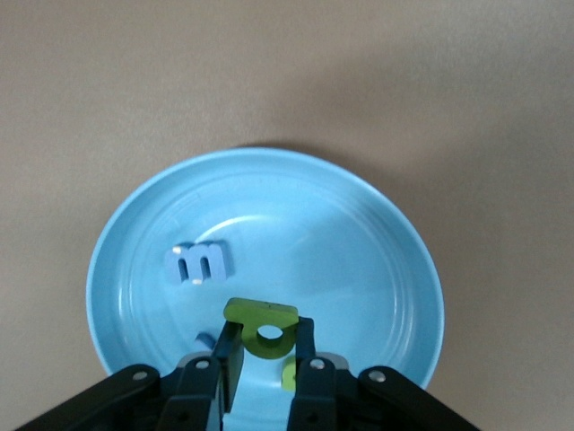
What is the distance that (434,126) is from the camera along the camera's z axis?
185mm

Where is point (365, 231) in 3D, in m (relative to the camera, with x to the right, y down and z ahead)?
(0.042, 0.007, 0.193)

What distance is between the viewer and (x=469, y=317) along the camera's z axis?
21.3 centimetres

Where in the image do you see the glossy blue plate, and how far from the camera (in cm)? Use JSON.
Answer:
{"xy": [377, 233], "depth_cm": 19.0}

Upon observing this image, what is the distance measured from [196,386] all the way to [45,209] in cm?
17.3

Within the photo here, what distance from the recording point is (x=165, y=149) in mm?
197

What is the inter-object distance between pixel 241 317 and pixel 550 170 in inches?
7.09

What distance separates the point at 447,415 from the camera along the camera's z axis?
3.62 inches

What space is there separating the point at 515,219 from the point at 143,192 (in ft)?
0.668

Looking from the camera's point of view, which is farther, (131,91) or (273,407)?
(273,407)

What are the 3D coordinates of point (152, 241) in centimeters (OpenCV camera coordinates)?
(-8.1, 1.3, 20.4)

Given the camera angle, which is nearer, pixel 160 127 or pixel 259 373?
pixel 160 127

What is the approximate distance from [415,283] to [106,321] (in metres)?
0.180

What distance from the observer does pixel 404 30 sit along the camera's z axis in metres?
0.173

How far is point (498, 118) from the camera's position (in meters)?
0.182

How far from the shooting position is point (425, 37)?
17.4cm

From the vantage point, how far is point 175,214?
0.199 metres
